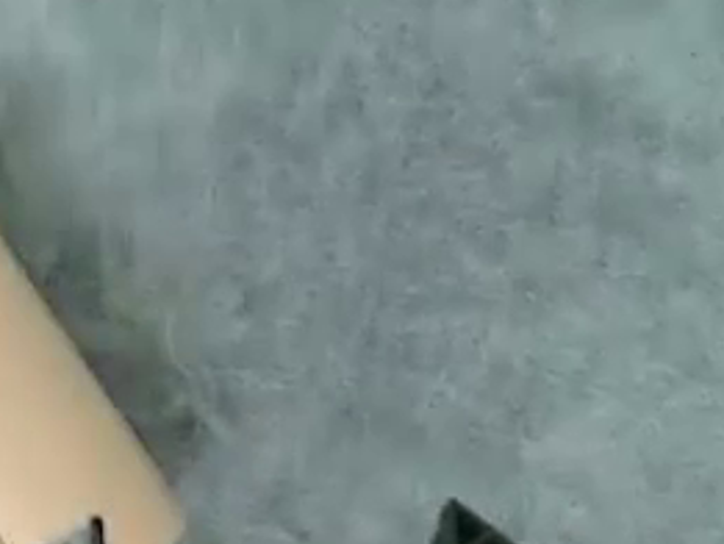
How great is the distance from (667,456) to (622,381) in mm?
19

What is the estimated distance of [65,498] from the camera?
8.25 inches

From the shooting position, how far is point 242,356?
0.27 meters

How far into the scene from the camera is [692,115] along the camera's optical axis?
301mm

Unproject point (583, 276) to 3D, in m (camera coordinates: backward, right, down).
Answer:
(-0.289, 0.050, 0.001)

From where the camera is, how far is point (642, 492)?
0.930ft

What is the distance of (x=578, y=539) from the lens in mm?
278

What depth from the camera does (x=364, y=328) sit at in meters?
0.28

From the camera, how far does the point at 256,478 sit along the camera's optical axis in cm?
26.7

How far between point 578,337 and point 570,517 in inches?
1.59

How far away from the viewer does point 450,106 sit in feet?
0.96

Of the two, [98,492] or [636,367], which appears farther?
[636,367]

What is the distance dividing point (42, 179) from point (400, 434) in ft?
0.32

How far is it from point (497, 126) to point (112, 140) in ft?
0.28

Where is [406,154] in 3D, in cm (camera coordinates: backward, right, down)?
(-28.7, 1.0, -2.6)

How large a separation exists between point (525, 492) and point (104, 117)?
0.12 metres

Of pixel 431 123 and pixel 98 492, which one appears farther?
pixel 431 123

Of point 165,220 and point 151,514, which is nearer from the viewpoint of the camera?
point 151,514

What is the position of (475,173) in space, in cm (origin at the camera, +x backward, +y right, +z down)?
(-28.9, 2.5, -2.2)

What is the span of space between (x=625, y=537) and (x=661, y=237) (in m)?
0.07

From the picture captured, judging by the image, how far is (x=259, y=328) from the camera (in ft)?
0.90
